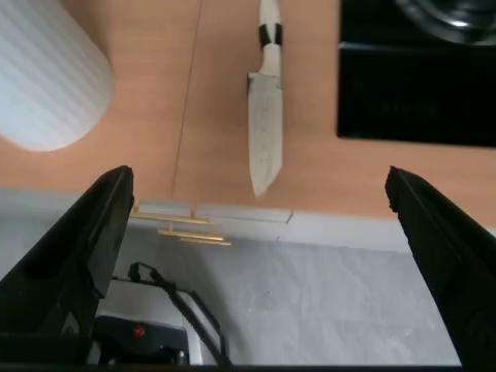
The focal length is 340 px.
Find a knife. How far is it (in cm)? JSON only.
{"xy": [264, 124], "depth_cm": 41.5}
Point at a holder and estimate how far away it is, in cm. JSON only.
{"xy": [22, 83], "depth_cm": 32.3}
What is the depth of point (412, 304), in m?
1.063
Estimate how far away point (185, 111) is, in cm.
44.1
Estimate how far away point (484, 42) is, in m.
0.431
